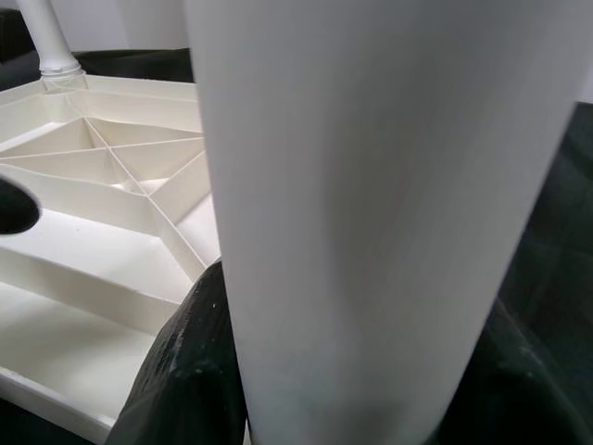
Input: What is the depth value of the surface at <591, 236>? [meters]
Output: 0.246 meters
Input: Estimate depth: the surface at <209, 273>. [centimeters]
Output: 7.1 centimeters
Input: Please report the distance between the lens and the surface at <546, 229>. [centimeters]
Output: 25.2 centimeters
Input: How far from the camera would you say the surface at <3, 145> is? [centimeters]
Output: 36.0 centimeters
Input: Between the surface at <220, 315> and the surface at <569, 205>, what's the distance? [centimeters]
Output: 30.6 centimeters
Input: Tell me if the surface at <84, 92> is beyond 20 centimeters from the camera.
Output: Yes
